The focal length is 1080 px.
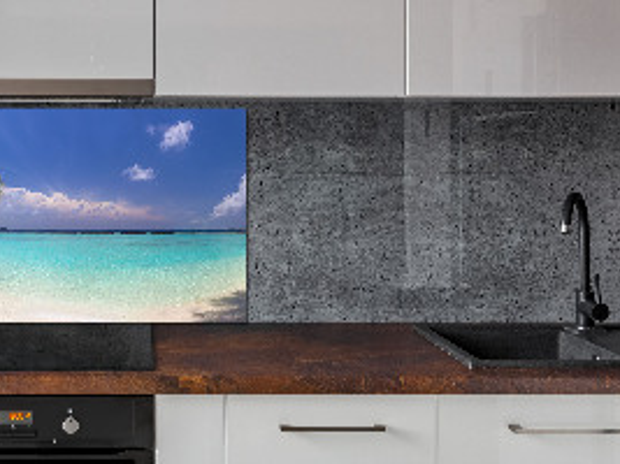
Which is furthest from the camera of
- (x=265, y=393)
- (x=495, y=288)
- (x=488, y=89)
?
(x=495, y=288)

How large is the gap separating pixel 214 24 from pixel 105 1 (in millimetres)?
237

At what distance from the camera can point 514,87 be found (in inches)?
94.0

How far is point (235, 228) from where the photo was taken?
273 cm

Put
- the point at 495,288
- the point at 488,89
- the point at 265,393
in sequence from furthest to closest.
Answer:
the point at 495,288 > the point at 488,89 > the point at 265,393

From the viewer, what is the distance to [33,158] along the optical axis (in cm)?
264

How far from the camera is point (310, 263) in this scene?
2.75 meters

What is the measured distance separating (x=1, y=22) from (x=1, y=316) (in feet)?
2.62

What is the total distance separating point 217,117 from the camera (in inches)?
106

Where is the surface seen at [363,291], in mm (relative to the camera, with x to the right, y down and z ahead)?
(132, 150, 2772)

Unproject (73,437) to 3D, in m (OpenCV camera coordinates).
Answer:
(-0.44, 0.38, 1.96)

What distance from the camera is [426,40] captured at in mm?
2351

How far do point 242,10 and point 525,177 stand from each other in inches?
35.8

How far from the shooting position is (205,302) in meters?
2.72

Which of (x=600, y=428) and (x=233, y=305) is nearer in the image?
(x=600, y=428)

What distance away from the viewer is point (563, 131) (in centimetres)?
281

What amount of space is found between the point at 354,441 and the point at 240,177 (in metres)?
0.89

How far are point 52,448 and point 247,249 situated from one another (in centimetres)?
91

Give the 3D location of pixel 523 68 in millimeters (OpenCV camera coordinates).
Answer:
(450, -350, 2391)

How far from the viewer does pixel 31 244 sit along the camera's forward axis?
2650 mm

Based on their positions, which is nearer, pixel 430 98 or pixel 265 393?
pixel 265 393

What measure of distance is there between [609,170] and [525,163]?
21cm
